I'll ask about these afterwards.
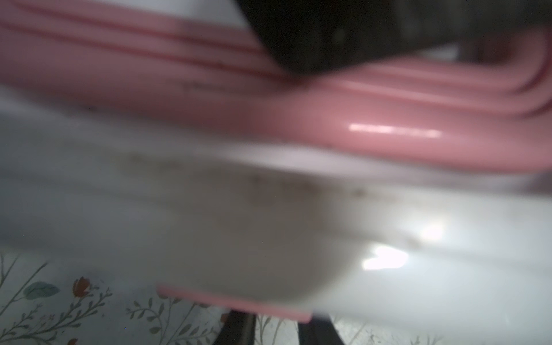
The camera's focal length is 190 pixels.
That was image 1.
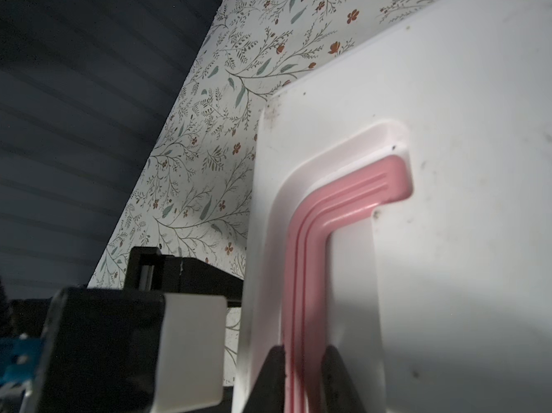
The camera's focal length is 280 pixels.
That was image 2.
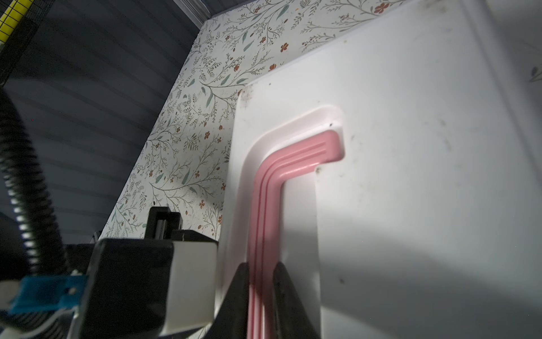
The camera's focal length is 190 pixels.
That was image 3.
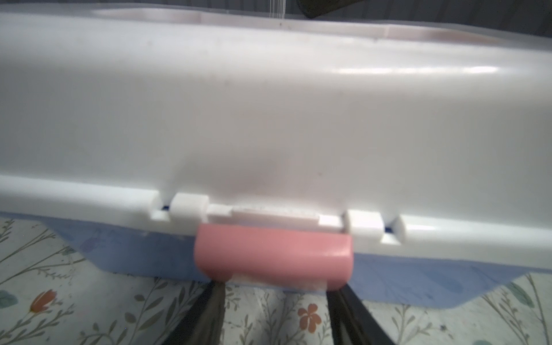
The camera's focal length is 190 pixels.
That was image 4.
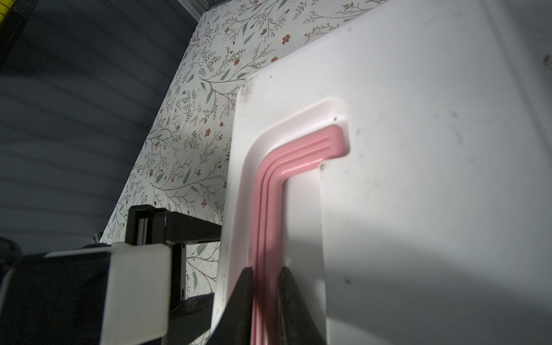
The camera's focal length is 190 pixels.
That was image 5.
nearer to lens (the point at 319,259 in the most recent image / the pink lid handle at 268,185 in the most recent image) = The point at 319,259 in the most recent image
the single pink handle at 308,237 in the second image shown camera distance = 0.11 m
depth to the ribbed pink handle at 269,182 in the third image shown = 0.11 m
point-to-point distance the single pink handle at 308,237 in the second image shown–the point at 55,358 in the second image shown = 0.08 m
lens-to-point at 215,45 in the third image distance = 0.50 m
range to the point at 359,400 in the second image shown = 0.07 m
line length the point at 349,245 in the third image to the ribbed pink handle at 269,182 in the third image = 0.05 m
